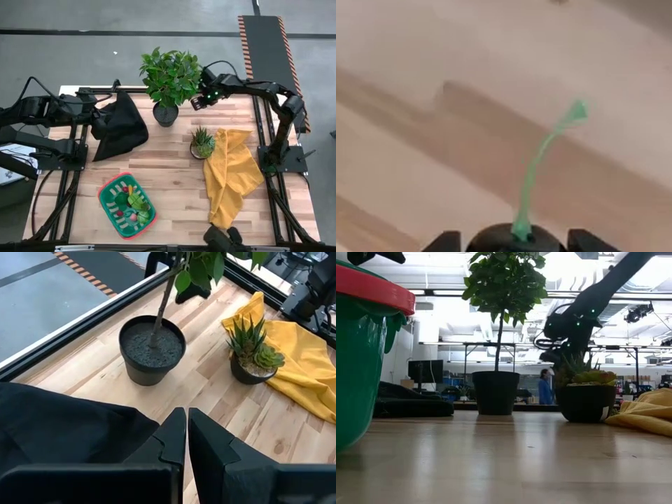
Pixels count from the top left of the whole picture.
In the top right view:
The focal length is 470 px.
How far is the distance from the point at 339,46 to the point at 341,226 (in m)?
0.064

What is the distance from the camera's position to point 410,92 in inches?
6.40

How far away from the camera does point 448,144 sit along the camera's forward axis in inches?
6.35

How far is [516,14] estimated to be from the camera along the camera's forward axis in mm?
161

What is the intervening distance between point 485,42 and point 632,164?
6.3 centimetres

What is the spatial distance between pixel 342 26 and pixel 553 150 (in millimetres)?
85

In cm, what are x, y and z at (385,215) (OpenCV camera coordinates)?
(-4.2, 3.2, 16.3)

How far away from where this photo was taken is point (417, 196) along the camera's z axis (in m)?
0.162

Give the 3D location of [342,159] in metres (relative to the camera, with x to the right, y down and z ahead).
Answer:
(-0.058, 0.012, 0.165)

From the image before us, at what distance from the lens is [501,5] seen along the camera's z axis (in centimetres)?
16.1

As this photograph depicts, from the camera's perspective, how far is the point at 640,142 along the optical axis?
0.157m

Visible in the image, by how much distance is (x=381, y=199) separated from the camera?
0.536ft

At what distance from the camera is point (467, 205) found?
160 millimetres
